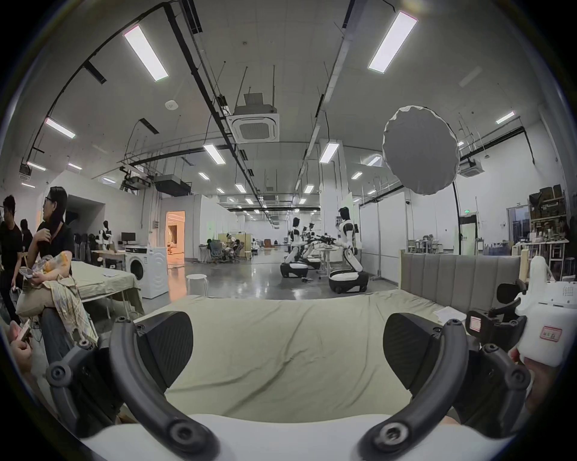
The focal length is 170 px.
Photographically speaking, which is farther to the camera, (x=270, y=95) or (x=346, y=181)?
(x=346, y=181)

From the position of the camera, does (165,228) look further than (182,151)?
Yes

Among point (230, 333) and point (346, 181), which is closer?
point (230, 333)

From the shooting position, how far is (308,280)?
394.0 centimetres

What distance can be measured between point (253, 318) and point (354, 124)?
7.029m

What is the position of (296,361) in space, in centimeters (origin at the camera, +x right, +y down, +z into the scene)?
(2.9, 50.5, 53.6)

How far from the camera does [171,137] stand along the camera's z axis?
17.516 feet

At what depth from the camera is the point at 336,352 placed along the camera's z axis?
0.577 metres

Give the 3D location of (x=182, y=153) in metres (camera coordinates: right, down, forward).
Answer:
(-3.362, -2.471, 4.377)

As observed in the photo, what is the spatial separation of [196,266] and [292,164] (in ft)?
22.040

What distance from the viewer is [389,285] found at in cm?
294.2

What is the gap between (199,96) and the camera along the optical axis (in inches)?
144.17

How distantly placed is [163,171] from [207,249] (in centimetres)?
459.8

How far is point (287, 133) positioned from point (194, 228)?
5.863 m

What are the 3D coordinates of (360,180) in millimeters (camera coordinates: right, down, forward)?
(4421, -3110, 9626)

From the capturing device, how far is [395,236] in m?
2.959

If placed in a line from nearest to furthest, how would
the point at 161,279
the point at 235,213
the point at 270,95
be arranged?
the point at 161,279, the point at 270,95, the point at 235,213

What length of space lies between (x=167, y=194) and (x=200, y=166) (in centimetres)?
240.8

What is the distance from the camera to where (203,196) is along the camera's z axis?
7.347 metres

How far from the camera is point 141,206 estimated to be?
233.18 inches

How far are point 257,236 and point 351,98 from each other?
7.490 metres

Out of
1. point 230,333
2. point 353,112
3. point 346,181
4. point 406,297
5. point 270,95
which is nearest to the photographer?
point 230,333

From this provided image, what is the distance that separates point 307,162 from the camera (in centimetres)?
771.6
